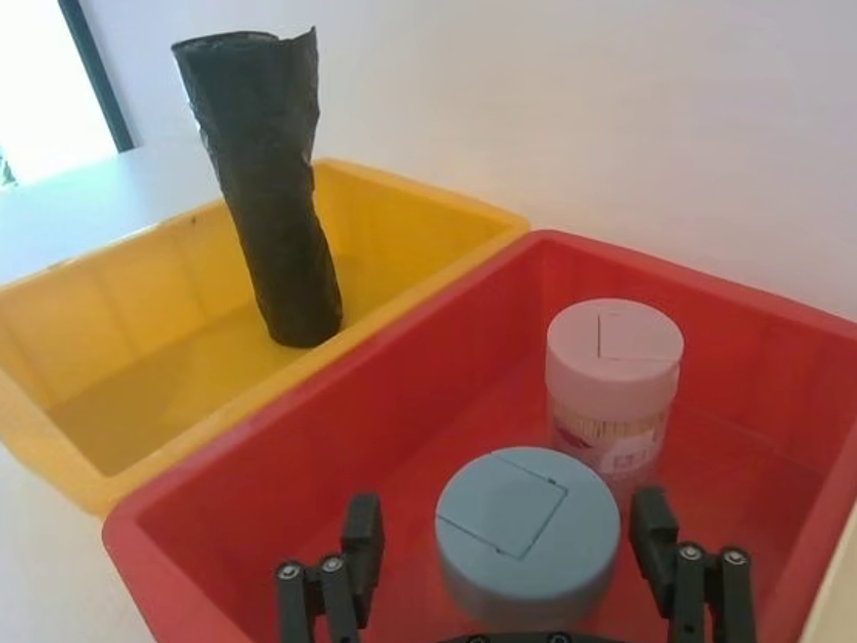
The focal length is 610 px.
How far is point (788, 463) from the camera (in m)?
0.271
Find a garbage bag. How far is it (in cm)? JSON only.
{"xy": [250, 80], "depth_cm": 25.8}
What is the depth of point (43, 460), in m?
0.205
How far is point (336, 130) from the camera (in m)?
0.503
